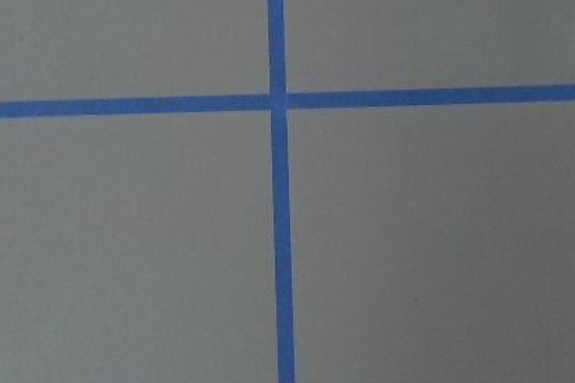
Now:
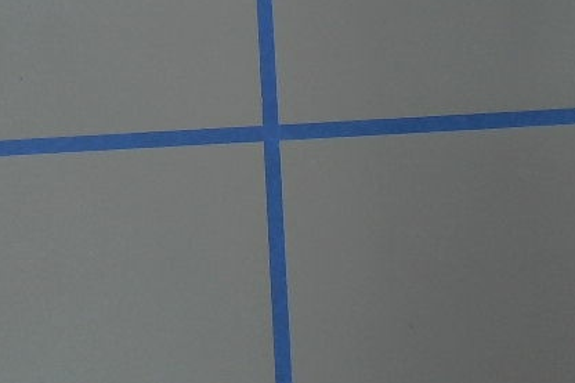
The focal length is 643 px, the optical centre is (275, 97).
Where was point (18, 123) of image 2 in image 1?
[18, 85]
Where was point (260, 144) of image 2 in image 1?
[267, 112]
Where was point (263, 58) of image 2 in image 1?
[272, 24]
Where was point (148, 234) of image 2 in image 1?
[150, 201]
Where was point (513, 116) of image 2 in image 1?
[526, 91]
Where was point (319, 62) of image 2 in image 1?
[330, 30]
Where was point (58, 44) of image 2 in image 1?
[60, 5]
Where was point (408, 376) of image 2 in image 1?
[410, 349]
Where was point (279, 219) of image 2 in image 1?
[285, 189]
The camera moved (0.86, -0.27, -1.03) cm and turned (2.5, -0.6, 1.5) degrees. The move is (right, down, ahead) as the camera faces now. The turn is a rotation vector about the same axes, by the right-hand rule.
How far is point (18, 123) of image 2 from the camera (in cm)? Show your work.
Match in image 1: (18, 85)
Lens distortion: small
Without the rotation = (18, 85) rotated by (-2.5, 0.6, -1.5) degrees = (26, 120)
Parallax in x = 26 − 18 = 8 px, too small to triangulate
Depth ≈ 40.7 cm
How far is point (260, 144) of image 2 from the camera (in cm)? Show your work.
Match in image 1: (267, 112)
Lens distortion: small
Without the rotation = (267, 112) rotated by (-2.5, 0.6, -1.5) degrees = (274, 140)
Parallax in x = 274 − 260 = 14 px
Pixels from centre = 274 − 275 = -1 px
Depth = (focal length × move right − pixels from centre × move ahead) / parallax = (643 × 0.86 − (-1) × (-1.03)) / 14 = (552.98 − 1.03) / 14 = 551.95 / 14 = 39.4 cm
